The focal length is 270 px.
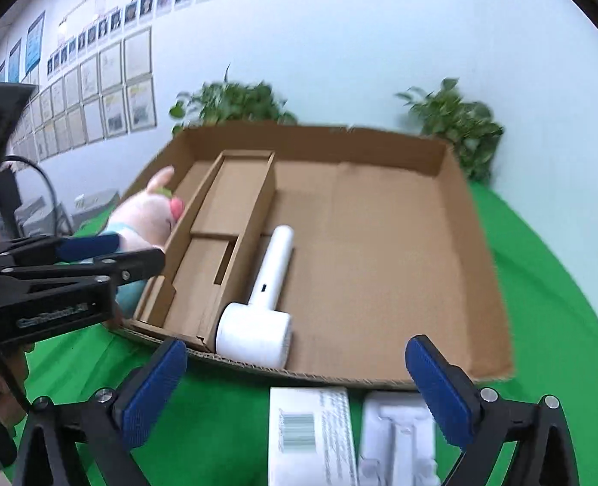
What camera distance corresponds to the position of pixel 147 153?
4.312ft

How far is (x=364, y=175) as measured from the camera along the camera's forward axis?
416mm

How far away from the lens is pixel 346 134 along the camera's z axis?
0.387 metres

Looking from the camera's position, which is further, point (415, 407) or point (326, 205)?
point (326, 205)

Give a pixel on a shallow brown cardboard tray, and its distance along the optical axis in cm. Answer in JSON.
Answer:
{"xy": [484, 289], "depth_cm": 22.9}

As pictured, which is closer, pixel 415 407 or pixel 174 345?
pixel 174 345

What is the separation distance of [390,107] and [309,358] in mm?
1174

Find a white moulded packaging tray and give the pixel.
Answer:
[398, 448]

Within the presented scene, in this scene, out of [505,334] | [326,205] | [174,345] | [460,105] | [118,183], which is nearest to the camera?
[174,345]

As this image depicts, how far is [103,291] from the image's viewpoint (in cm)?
13.0

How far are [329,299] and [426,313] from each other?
11.1 cm

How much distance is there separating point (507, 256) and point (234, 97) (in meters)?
1.018

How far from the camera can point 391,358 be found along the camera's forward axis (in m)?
0.224

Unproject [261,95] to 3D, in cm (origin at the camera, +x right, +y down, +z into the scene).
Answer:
(-15.2, -61.7, 96.4)

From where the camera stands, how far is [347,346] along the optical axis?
236 millimetres

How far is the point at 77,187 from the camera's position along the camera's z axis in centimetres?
147.9

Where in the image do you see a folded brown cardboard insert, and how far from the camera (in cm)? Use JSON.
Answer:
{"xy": [225, 229], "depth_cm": 27.9}

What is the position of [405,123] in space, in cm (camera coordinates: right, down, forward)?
(49.9, -56.5, 106.6)

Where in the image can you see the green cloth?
(553, 306)

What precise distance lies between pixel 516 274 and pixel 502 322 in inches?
10.71

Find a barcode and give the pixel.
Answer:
(312, 444)

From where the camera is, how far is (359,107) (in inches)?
42.16
